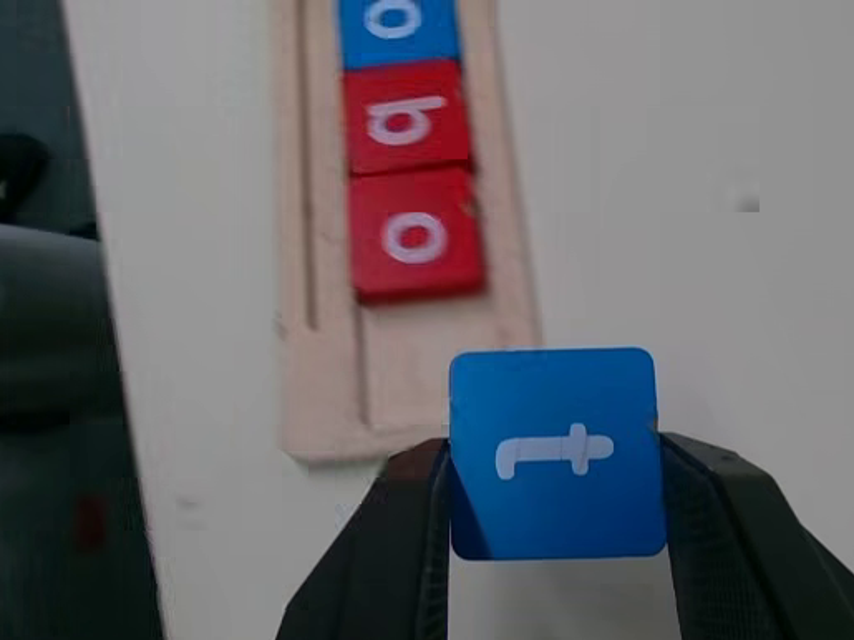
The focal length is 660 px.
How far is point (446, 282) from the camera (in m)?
0.15
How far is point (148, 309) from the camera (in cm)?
16.2
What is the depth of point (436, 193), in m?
0.16
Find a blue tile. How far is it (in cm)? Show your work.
Location: (554, 443)
Edge pixels: (451, 457), (658, 451)
Apparent size = sqrt((658 - 451)^2 + (457 - 451)^2) = 207 px
Physical size ≈ 3.0 cm
Distance = focal length * physical size / apparent size = 660 * 3.0 / 207 = 9.6 cm
